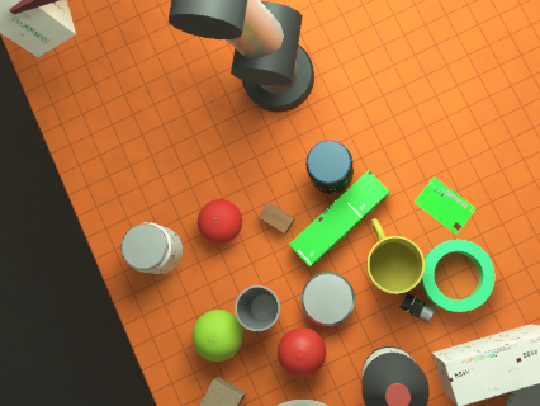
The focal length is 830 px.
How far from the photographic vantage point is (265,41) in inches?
44.26

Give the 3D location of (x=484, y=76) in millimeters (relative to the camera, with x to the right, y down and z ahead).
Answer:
(358, -210, 1357)

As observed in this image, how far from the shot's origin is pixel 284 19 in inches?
46.16

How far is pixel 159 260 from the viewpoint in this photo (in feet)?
4.17

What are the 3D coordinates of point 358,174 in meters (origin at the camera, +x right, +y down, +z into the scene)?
(0.145, -0.047, 1.362)

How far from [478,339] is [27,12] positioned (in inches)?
32.81

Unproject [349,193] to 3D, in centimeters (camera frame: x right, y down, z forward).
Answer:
(12.7, -1.5, 131.9)

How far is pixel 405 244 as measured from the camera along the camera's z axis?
132.1 centimetres

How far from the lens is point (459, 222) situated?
1.33 meters

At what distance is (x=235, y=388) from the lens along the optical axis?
1320mm

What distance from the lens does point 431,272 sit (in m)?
1.28

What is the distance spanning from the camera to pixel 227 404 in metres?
1.29

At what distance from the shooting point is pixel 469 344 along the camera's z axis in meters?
1.26
